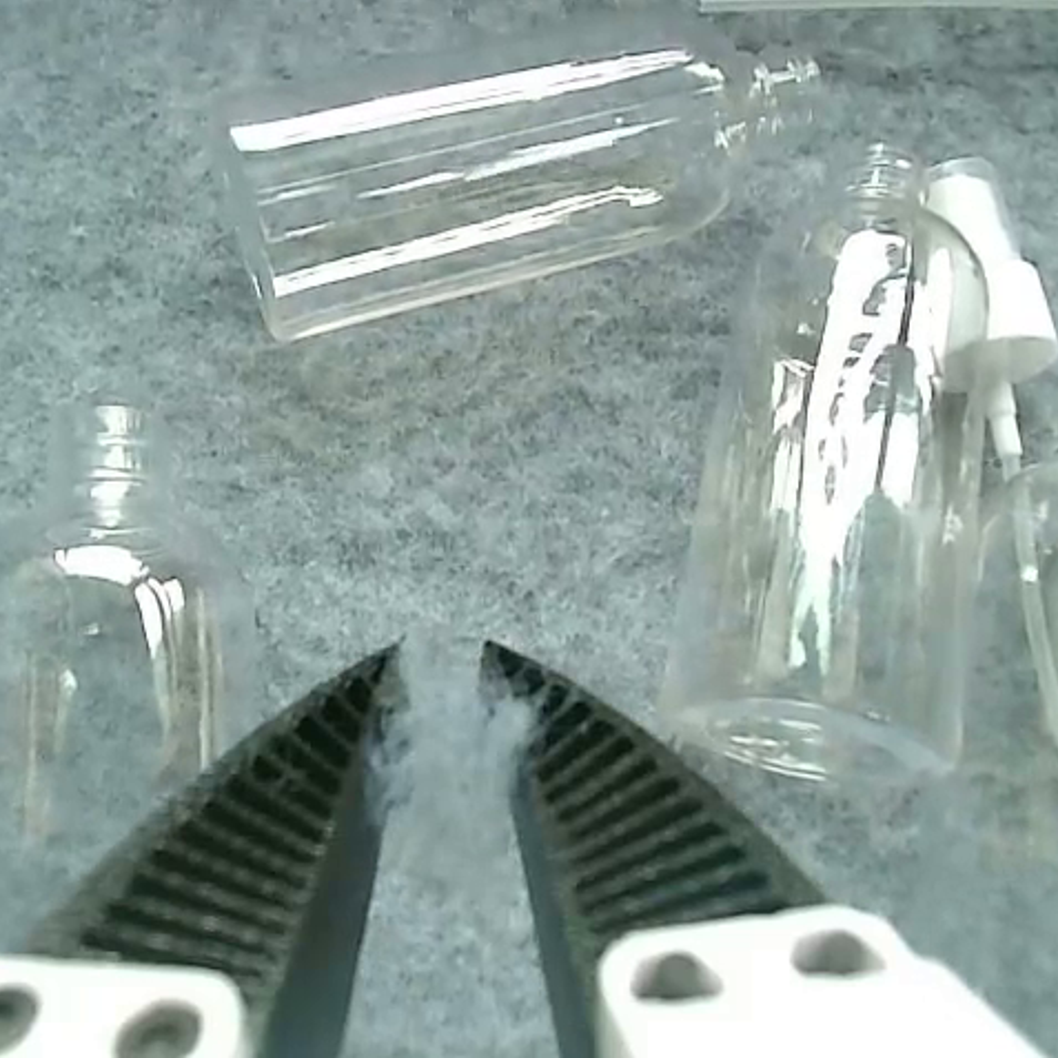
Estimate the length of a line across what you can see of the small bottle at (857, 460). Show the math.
Physical size ≈ 11.7 cm
Opposite edges: (800, 777), (913, 159)
Apparent size = √((913 - 800)² + (777 - 159)²) = 628 px
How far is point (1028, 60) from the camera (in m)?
0.234
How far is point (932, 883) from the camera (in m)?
0.162
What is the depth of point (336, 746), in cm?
11.4
